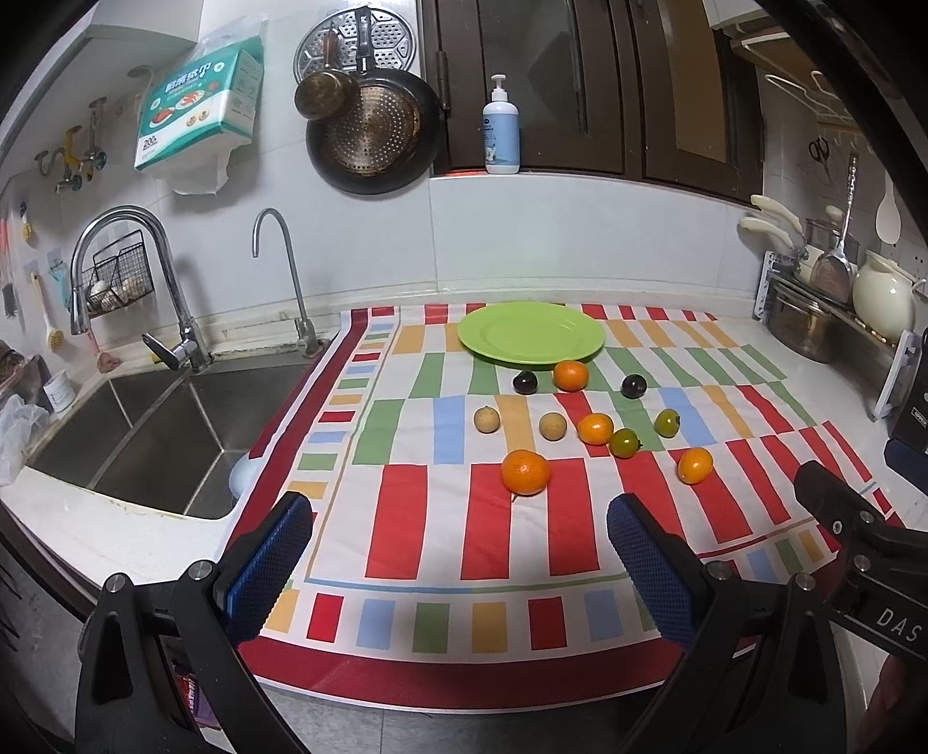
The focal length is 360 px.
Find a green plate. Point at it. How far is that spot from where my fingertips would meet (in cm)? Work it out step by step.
Where the fingertips would meet: at (459, 486), depth: about 13.1 cm
Green plate: at (536, 333), depth: about 53.3 cm
Forward = object depth - fingertip depth = 53.3 - 13.1 = 40.2 cm
Right of the fingertips: about 11.8 cm
Down from the fingertips: about -12.7 cm
Distance = sqrt(forward^2 + right^2 + down^2) = sqrt(40.2^2 + 11.8^2 + (-12.7)^2) = 43.8 cm
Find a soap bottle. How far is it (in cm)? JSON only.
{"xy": [500, 116], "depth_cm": 44.7}
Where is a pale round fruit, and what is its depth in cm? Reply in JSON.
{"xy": [552, 425], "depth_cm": 33.2}
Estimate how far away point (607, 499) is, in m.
0.272
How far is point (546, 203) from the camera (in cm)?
52.9
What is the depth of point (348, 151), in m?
0.440
